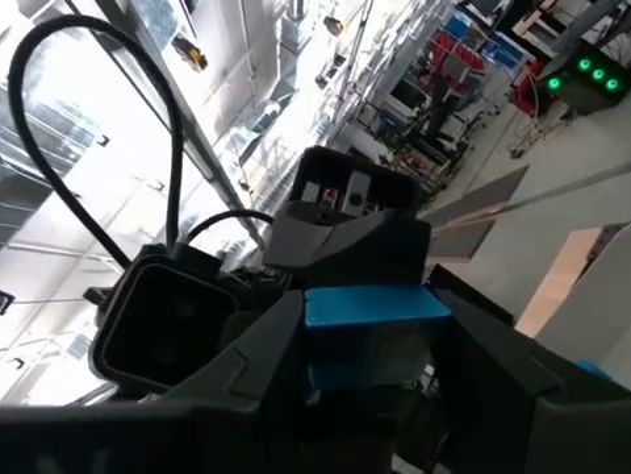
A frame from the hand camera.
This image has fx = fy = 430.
Which one is less deep in the scene, the spot at pixel (1, 105) or the spot at pixel (337, 377)? the spot at pixel (337, 377)
Check if the spot at pixel (186, 315) is closer to camera than the spot at pixel (19, 352). yes
I want to know how far the spot at pixel (1, 105) is from the spot at pixel (186, 315). roughly 2.36m
